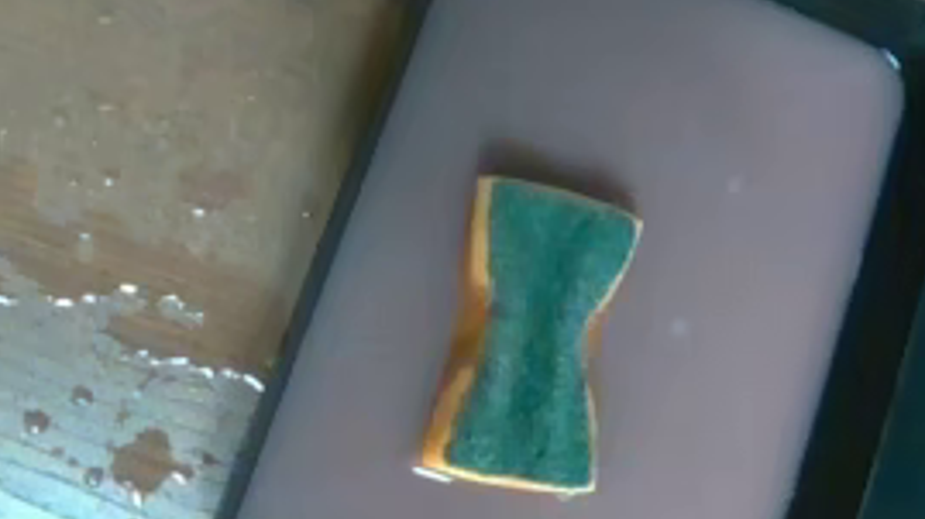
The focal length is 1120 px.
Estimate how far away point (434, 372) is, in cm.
36.1
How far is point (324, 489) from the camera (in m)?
0.351
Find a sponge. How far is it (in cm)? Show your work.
Position in the image: (551, 238)
Edge pixels: (504, 487), (558, 189)
Span in the image = sqrt((558 - 504)^2 + (487 - 189)^2) = 303 px
True span: about 9.2 cm
Distance from the camera = focal length * true span / span in the image = 1120 * 9.2 / 303 = 34.0 cm
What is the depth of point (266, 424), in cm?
34.8
